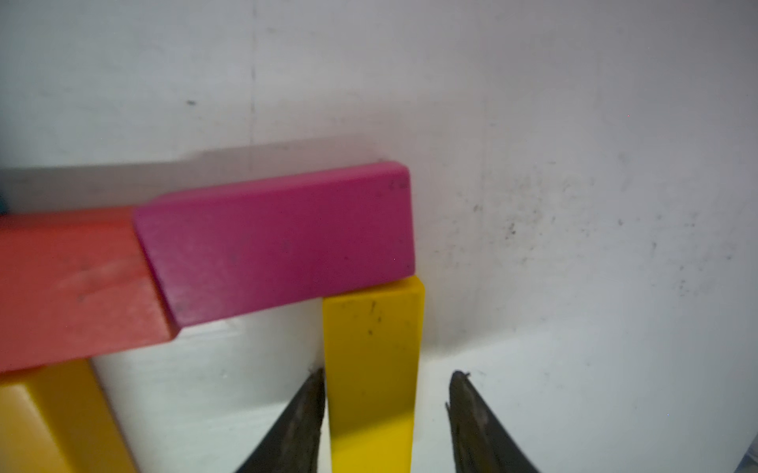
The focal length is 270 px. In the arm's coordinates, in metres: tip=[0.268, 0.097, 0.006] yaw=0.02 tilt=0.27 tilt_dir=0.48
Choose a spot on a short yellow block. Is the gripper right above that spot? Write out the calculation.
Short yellow block: pixel (371, 347)
Spot straight below the gripper: (378, 387)
Error right in the picture ~ -0.005 m
Error up in the picture ~ 0.028 m
Picture right, in the arm's axes = (cos(yaw), sin(yaw)) = (cos(0.02), sin(0.02)) = (1.000, 0.020)
Picture up, in the arm's axes = (-sin(yaw), cos(yaw)) = (-0.020, 1.000)
Move = error right * picture right + error up * picture up = -0.005 * (1.000, 0.020) + 0.028 * (-0.020, 1.000) = (-0.006, 0.028) m
New position = tip + move = (0.268, 0.097) + (-0.006, 0.028) = (0.262, 0.125) m
Distance to move = sqrt((-0.006)**2 + 0.028**2) = 0.029 m
Lined up (within 0.02 m)? 0.029 >= 0.02, so no
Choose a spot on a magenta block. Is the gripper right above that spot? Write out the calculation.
Magenta block: pixel (278, 241)
Spot straight below the gripper: (378, 387)
Error right in the picture ~ -0.026 m
Error up in the picture ~ 0.060 m
Picture right, in the arm's axes = (cos(yaw), sin(yaw)) = (cos(0.02), sin(0.02)) = (1.000, 0.020)
Picture up, in the arm's axes = (-sin(yaw), cos(yaw)) = (-0.020, 1.000)
Move = error right * picture right + error up * picture up = -0.026 * (1.000, 0.020) + 0.060 * (-0.020, 1.000) = (-0.027, 0.059) m
New position = tip + move = (0.268, 0.097) + (-0.027, 0.059) = (0.241, 0.156) m
Distance to move = sqrt((-0.027)**2 + 0.059**2) = 0.065 m
Lined up (within 0.02 m)? 0.065 >= 0.02, so no
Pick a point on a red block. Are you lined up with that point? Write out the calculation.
Red block: pixel (70, 282)
Spot straight below the gripper: (378, 387)
Error right in the picture ~ -0.065 m
Error up in the picture ~ 0.054 m
Picture right, in the arm's axes = (cos(yaw), sin(yaw)) = (cos(0.02), sin(0.02)) = (1.000, 0.020)
Picture up, in the arm's axes = (-sin(yaw), cos(yaw)) = (-0.020, 1.000)
Move = error right * picture right + error up * picture up = -0.065 * (1.000, 0.020) + 0.054 * (-0.020, 1.000) = (-0.066, 0.053) m
New position = tip + move = (0.268, 0.097) + (-0.066, 0.053) = (0.202, 0.150) m
Distance to move = sqrt((-0.066)**2 + 0.053**2) = 0.085 m
Lined up (within 0.02 m)? 0.085 >= 0.02, so no
